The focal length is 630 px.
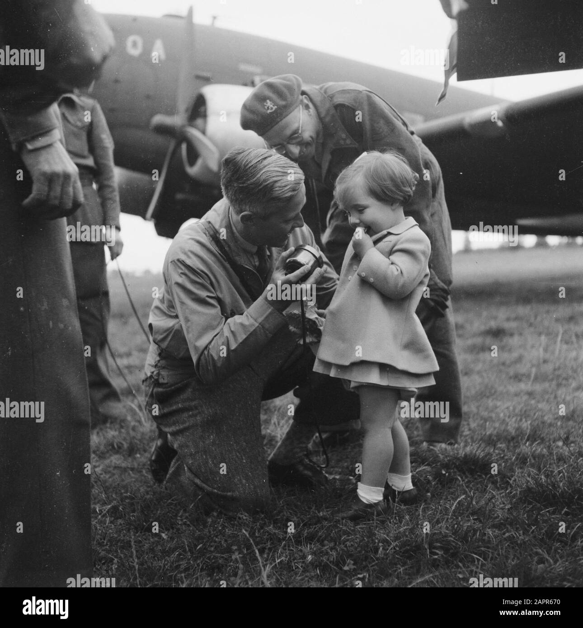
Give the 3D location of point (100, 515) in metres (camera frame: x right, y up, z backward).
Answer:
(-0.66, -0.70, -2.17)

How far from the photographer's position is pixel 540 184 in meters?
3.86

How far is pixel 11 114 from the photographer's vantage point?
1.52m

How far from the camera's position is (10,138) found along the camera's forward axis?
1.53 meters

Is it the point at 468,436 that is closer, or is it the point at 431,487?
the point at 431,487

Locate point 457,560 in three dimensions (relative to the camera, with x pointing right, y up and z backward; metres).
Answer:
(0.46, -0.69, -1.75)

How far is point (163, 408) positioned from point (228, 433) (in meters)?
0.27

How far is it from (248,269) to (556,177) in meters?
1.49

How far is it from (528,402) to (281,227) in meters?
1.74

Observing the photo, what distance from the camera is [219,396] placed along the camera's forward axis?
7.24ft

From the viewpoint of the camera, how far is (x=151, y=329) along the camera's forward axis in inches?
89.4

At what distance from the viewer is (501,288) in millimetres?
7570

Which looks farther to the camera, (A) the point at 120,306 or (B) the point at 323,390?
(A) the point at 120,306

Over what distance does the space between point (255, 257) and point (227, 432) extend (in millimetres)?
633

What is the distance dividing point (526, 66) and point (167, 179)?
3755mm

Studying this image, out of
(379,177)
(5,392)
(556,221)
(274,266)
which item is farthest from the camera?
(556,221)

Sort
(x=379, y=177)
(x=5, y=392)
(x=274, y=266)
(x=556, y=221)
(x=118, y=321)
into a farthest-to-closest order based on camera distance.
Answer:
1. (x=556, y=221)
2. (x=118, y=321)
3. (x=274, y=266)
4. (x=379, y=177)
5. (x=5, y=392)

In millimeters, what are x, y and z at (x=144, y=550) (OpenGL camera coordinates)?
(-450, -724, -1917)

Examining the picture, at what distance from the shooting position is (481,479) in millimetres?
2303

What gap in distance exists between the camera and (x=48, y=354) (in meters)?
1.63

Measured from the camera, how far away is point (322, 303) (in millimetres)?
2404

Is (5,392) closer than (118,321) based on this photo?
Yes

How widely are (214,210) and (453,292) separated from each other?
598 centimetres
